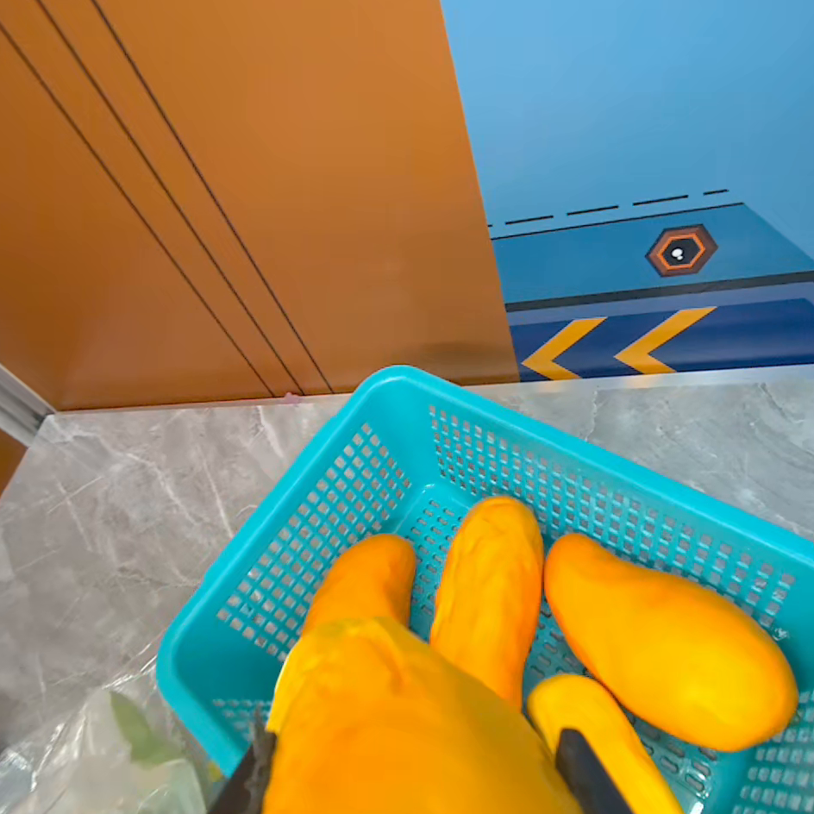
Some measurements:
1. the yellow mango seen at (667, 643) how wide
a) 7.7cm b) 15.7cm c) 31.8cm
a
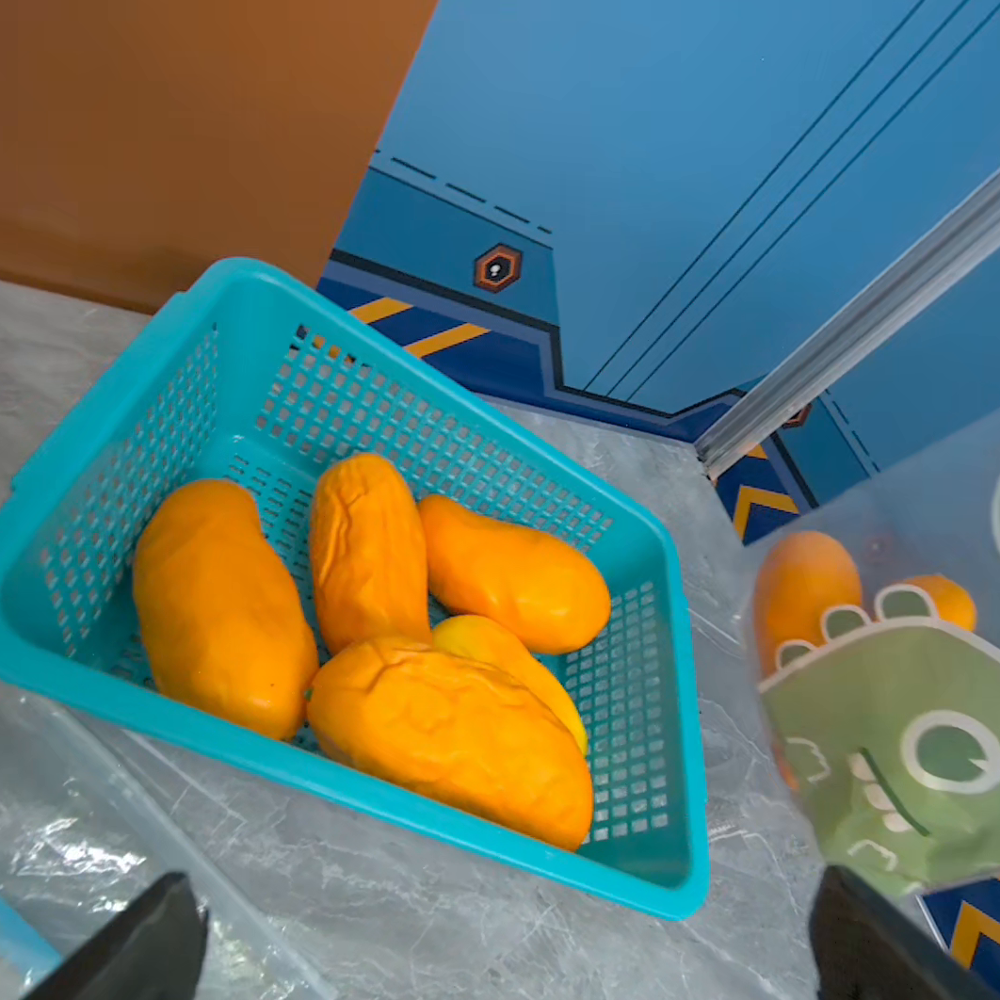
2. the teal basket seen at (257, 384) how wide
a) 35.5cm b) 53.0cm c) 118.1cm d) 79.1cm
a
